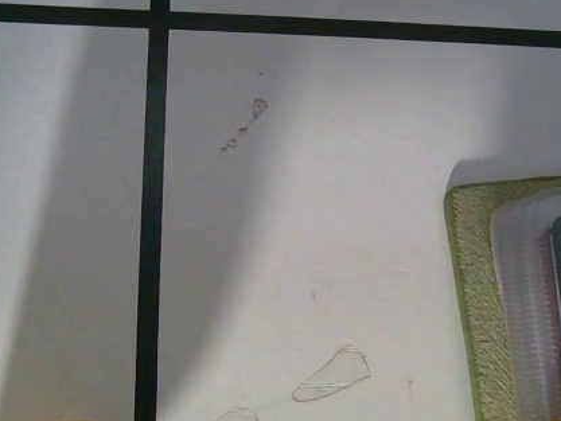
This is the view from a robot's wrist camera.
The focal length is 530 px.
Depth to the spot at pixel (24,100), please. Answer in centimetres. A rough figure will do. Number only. 11
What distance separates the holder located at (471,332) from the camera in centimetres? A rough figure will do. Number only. 10
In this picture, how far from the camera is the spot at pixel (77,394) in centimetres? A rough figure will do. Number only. 10
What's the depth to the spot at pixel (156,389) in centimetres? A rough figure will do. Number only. 10
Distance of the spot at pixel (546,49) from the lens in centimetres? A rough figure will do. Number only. 11
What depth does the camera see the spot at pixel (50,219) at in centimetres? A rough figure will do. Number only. 10
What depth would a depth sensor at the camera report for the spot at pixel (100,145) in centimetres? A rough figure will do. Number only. 11
